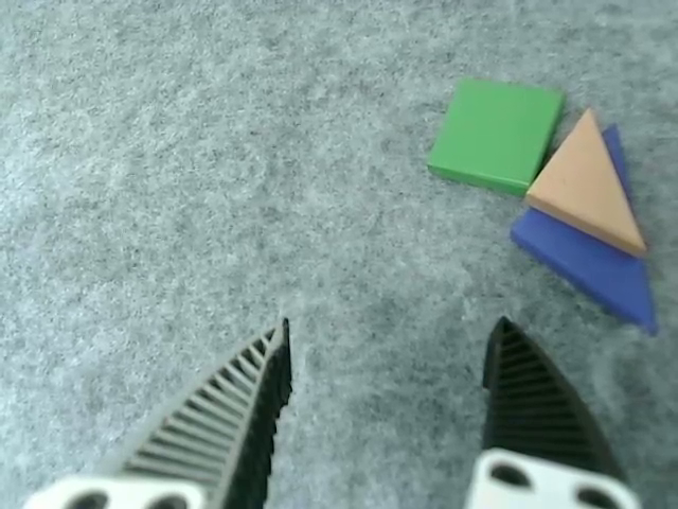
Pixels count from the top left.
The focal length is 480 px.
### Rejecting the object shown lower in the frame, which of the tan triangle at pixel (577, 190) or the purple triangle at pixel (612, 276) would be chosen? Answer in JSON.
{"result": "the tan triangle"}

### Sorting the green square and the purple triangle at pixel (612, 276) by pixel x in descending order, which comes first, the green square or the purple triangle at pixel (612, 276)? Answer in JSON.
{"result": "the purple triangle"}

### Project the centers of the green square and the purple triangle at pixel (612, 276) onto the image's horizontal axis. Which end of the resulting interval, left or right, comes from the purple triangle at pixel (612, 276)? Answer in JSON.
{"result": "right"}

